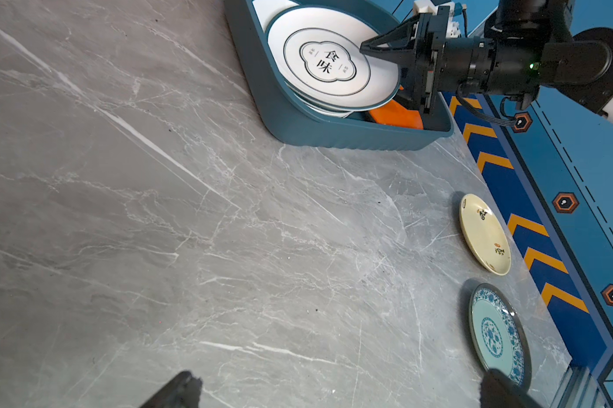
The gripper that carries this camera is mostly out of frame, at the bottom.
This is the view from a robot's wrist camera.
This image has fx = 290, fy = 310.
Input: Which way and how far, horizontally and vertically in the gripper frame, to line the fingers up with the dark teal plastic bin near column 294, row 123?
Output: left: 0.044m and up: 0.034m
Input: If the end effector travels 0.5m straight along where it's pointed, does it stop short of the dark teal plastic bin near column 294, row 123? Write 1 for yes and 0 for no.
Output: 0
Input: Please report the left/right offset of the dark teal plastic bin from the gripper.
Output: left: 0.044m
